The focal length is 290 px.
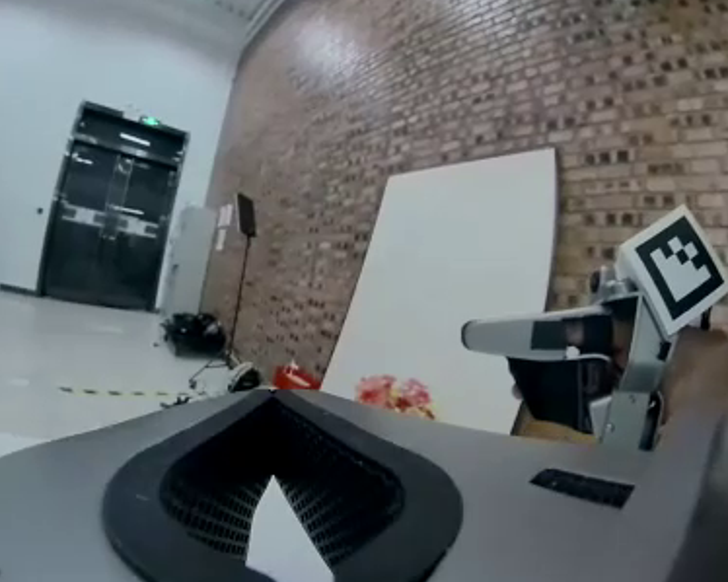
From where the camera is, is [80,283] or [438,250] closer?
[438,250]

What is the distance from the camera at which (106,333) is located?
2.552m

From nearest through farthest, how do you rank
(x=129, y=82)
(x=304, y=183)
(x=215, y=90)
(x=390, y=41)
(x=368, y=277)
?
(x=368, y=277)
(x=390, y=41)
(x=304, y=183)
(x=129, y=82)
(x=215, y=90)

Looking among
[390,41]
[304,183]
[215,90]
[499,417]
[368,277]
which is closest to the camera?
[499,417]

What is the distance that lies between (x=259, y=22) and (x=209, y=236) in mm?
4102

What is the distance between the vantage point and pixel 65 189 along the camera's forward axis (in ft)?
9.008

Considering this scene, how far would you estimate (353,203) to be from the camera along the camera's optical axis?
77.47 inches

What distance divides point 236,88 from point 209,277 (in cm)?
350.5

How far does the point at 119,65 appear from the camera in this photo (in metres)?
2.799

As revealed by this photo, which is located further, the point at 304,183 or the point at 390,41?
the point at 304,183

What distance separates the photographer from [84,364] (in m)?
1.738

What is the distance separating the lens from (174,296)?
3.550 meters

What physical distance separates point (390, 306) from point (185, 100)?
17.047ft

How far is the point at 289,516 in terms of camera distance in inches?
15.56

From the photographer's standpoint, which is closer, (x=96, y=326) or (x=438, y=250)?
(x=438, y=250)

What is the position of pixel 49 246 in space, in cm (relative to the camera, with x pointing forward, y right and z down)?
(271.9, -457.3, -52.3)

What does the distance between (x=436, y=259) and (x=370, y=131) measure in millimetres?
1126

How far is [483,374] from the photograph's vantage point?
1076 mm

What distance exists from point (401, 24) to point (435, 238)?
1.716 meters

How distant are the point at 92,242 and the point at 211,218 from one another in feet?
6.741

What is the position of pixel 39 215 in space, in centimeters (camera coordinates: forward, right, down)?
(249.5, -461.5, -98.5)

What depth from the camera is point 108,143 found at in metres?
3.067

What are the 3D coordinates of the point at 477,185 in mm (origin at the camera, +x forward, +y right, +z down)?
(1318, 533, -457)
